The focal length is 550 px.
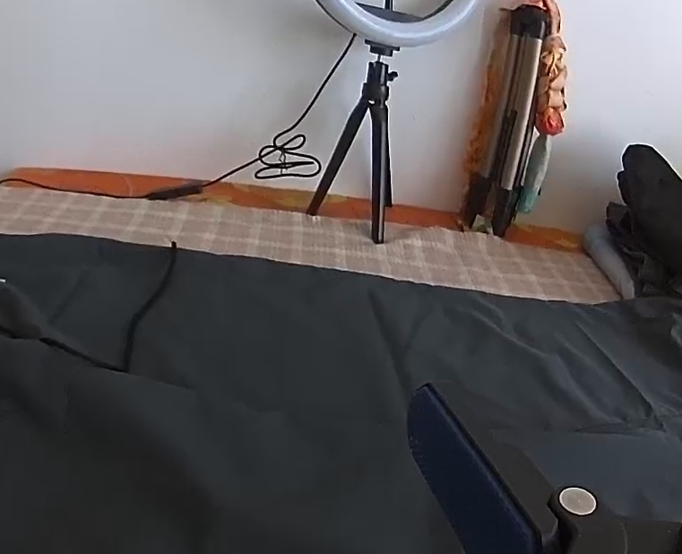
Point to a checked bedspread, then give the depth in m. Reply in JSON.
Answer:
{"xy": [450, 257], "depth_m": 0.649}

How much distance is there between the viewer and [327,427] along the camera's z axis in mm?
365

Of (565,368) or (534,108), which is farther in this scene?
(534,108)

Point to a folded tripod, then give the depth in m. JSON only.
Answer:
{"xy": [513, 116], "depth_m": 0.665}

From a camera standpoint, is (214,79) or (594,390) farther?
(214,79)

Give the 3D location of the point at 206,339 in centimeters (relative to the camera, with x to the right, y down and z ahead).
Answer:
(-10.6, 5.0, 42.9)

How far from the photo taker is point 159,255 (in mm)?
513

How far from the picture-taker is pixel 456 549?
0.973 feet

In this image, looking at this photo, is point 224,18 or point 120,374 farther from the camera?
point 224,18

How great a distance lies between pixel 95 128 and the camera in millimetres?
680

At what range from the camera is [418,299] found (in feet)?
1.799

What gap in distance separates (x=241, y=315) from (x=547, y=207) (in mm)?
540

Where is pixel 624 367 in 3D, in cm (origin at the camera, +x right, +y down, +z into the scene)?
(29.6, 9.4, 50.8)

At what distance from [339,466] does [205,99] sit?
0.521 meters

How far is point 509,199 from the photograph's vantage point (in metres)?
0.696

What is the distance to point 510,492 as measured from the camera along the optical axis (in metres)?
0.080

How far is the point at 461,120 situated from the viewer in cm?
72.0

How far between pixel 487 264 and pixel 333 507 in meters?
0.415

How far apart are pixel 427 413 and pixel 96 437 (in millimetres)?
269
